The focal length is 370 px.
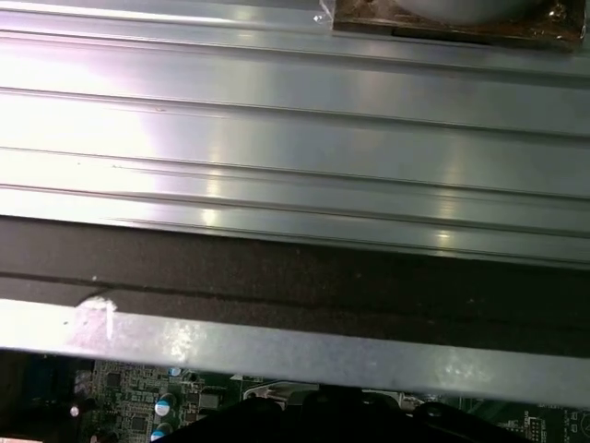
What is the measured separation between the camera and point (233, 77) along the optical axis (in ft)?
0.787

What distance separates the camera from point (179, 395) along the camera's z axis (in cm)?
19.2

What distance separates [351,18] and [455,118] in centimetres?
9.3

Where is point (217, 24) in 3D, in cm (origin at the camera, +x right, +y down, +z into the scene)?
(-5.1, -13.6, 24.1)

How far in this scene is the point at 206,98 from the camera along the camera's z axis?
239 millimetres

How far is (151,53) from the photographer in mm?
242

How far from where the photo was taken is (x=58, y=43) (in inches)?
9.58

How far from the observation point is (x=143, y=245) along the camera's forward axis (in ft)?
0.166

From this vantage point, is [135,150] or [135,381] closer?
[135,381]

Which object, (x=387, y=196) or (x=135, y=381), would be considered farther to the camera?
(x=387, y=196)

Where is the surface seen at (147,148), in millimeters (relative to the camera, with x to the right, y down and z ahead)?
(-96, -53, 239)

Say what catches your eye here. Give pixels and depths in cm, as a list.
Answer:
- ribbed metal table (295, 119): 23.9 cm

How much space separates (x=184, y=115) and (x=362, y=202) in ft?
0.426

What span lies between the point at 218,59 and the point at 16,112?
0.456 ft

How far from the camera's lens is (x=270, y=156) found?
23.9cm

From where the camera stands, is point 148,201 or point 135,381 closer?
point 135,381

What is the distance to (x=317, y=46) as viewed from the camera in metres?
0.239

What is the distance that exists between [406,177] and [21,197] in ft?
0.833
